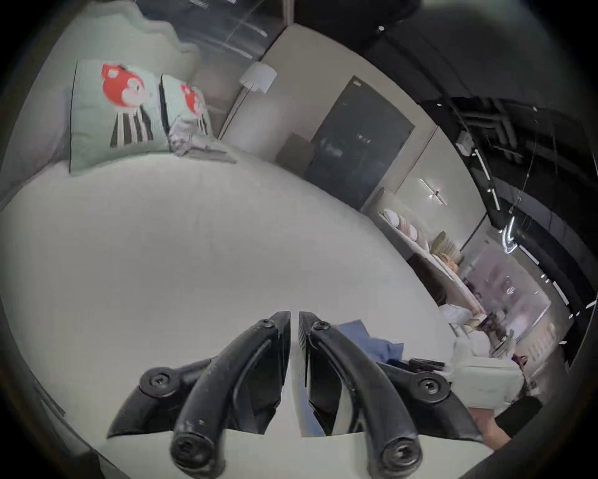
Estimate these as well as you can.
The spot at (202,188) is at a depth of 42.1 centimeters.
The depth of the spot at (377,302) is 42.1 centimeters.
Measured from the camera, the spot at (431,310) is 60.3 centimeters away.
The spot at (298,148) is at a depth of 190.0 centimeters.
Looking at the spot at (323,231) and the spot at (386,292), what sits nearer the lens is the spot at (386,292).
